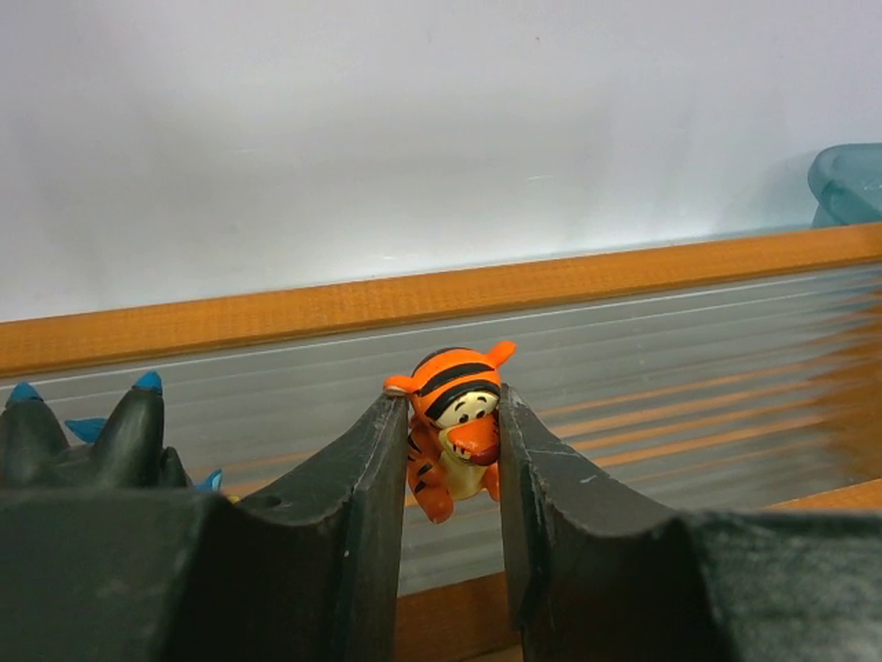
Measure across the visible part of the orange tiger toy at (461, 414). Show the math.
True span ≈ 3.9 cm
Opposite edges: (444, 349), (481, 488)
Span in the image = sqrt((481 - 444)^2 + (488 - 349)^2) = 144 px
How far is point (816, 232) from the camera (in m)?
0.262
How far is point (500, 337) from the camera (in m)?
0.213
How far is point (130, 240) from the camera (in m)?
0.425
